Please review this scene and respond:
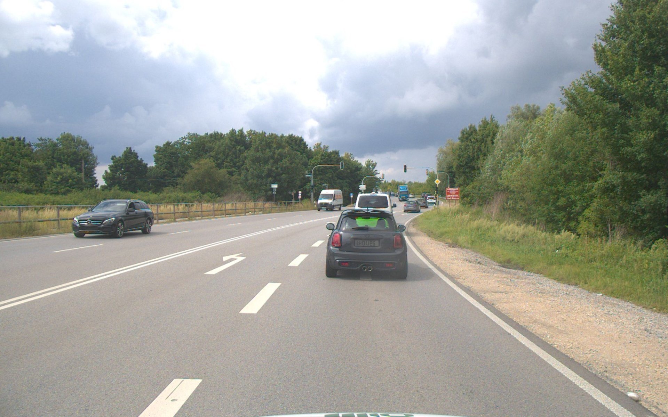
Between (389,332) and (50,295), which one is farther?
(50,295)

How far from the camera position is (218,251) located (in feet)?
57.1

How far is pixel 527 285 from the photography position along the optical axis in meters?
11.7

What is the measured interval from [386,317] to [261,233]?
770 inches

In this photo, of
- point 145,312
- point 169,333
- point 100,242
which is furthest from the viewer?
point 100,242

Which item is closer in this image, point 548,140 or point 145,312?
point 145,312

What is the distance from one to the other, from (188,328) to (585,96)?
51.5ft

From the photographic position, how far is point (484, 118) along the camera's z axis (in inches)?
2778

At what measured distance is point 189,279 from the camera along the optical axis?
11039 mm

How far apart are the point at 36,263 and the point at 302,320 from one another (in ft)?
30.1

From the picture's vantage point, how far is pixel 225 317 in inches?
299

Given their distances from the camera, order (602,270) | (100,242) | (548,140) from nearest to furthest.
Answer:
(602,270)
(100,242)
(548,140)

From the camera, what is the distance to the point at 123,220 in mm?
23069

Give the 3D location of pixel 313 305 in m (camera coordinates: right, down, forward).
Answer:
(-0.39, 1.47, 8.61)

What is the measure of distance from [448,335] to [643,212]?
13458mm

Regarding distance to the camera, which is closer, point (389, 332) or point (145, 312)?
point (389, 332)

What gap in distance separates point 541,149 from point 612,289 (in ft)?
70.3

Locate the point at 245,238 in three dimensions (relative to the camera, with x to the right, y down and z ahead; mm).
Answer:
(-3885, 1320, 23087)

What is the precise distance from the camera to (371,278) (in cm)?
1173

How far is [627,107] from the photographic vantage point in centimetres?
1851

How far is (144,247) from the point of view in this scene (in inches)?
720

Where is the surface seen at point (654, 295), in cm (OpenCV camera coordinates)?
(602, 166, 1074)

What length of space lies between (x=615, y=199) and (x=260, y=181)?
6280cm
